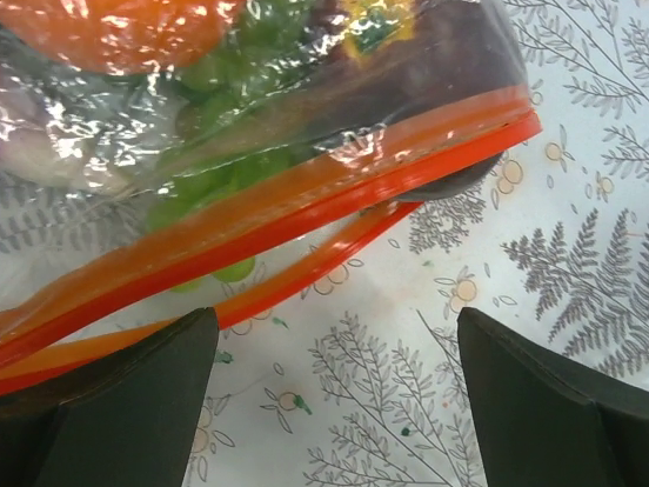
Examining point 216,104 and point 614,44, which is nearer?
point 216,104

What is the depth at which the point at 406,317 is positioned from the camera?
20.5cm

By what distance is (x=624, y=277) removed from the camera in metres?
0.225

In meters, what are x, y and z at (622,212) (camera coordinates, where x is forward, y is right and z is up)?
(0.225, 0.149, 0.016)

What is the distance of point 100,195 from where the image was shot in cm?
18.1

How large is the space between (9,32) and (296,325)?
0.147 metres

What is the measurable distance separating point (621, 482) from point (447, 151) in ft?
0.337

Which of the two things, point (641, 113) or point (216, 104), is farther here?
point (641, 113)

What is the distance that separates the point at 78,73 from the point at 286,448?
167mm

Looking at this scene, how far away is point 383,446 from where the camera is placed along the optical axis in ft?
0.665

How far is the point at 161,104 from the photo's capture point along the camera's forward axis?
0.175 m

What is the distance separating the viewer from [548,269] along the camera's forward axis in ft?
0.714

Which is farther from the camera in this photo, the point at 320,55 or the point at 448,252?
the point at 448,252

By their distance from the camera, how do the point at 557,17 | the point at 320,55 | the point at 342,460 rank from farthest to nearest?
the point at 557,17 > the point at 342,460 > the point at 320,55

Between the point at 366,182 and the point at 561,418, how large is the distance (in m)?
0.081

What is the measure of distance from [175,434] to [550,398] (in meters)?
0.086

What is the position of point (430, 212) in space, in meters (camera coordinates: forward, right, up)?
(0.208, 0.048, 0.014)

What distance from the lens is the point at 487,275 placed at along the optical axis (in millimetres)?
212

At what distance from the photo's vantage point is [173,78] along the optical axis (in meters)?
0.173

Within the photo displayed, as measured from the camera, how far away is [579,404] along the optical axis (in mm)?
72

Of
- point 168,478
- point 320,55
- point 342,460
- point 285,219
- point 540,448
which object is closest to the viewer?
point 540,448

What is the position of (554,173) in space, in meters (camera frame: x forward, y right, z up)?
(0.219, 0.111, 0.034)

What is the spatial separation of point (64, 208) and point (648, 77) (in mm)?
278
